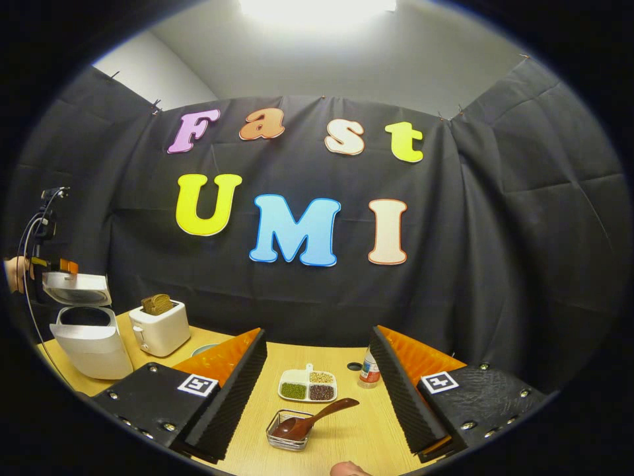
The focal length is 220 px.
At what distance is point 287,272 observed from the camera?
2.637 ft

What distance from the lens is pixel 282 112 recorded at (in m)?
0.884

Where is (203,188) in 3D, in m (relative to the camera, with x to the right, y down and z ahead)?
(-0.505, -0.252, 0.825)

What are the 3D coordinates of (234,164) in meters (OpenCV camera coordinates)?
(-0.366, -0.374, 0.841)

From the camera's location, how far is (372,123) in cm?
89.4

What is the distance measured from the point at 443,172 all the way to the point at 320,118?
66.4 cm

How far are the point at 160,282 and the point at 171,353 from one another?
1.512ft

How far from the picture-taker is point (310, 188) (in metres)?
0.841

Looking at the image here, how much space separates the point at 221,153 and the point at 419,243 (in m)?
0.998

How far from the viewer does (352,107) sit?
905 millimetres

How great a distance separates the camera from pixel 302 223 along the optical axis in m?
0.823

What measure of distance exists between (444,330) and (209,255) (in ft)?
3.369

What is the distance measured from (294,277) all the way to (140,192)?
95.1 cm

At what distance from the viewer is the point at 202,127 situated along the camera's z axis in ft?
2.736

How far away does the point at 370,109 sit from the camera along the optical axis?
0.909 meters

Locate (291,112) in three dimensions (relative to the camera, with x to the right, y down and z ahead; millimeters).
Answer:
(-128, -723, 886)

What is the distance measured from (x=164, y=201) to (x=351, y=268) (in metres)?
0.931

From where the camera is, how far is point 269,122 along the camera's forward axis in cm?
87.4
